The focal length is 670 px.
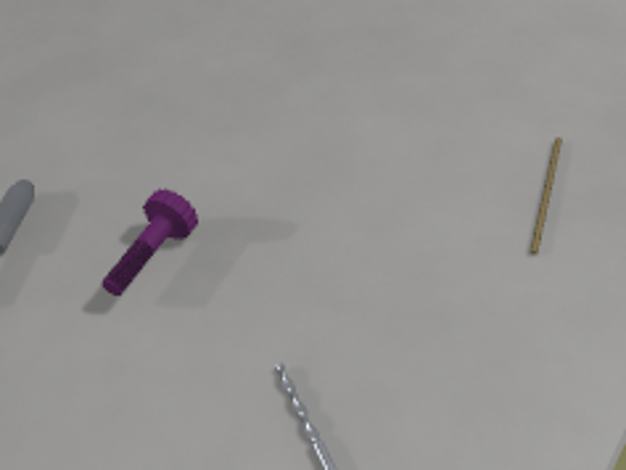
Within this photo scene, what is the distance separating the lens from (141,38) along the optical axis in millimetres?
430

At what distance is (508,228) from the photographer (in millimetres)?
292

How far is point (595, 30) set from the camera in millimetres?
391

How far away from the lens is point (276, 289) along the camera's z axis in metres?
0.279

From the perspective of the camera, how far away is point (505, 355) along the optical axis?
24.8 centimetres

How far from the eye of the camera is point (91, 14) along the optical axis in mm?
457

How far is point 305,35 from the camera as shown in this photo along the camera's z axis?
41.5cm

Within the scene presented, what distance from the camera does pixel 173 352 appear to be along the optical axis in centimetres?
26.2

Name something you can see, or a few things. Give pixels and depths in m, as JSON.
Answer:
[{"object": "bolt", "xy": [165, 223], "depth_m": 0.290}]
